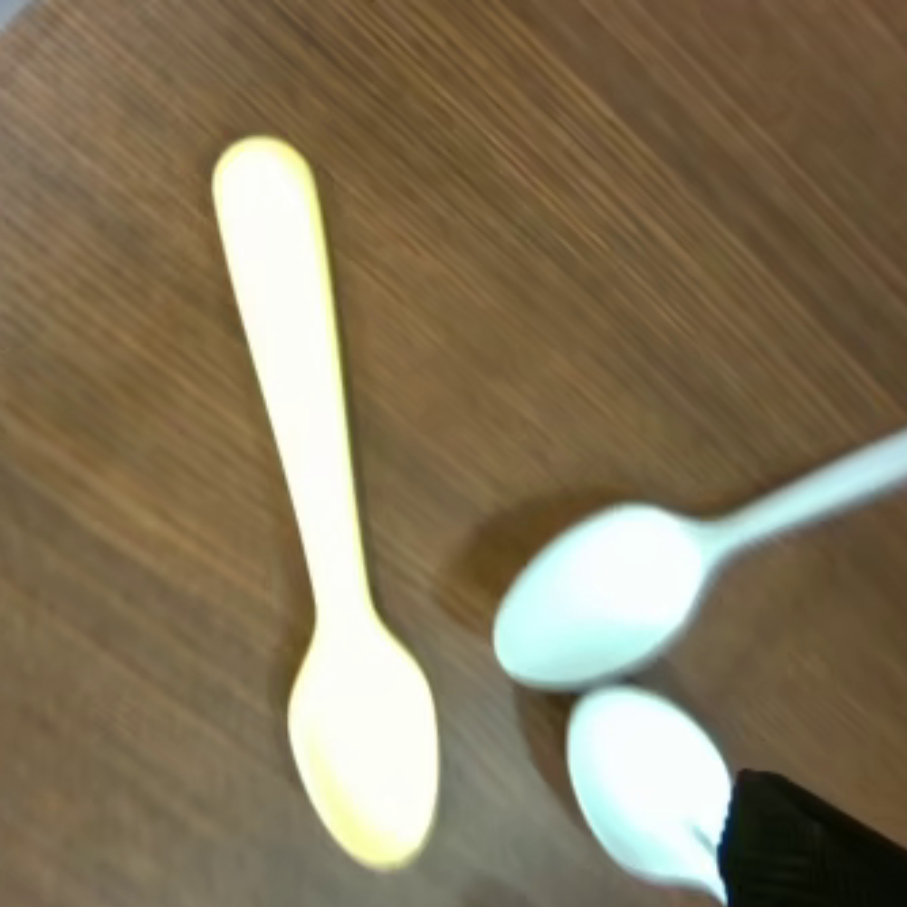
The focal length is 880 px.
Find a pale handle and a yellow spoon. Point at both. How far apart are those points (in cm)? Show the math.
Pale handle: at (264, 188), depth ~ 18.7 cm
Yellow spoon: at (362, 720), depth ~ 19.6 cm
Offset in the image plane ~ 11.7 cm
Depth offset = 19.6 - 18.7 = 0.9 cm
Straight-line distance = sqrt(offset in the image plane**2 + depth offset**2) = sqrt(11.7**2 + 0.9**2) = 11.7 cm
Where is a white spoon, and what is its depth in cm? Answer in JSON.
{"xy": [653, 783], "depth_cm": 21.1}
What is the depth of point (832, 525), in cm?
23.0
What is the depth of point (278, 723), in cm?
20.1
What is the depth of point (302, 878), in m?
0.20
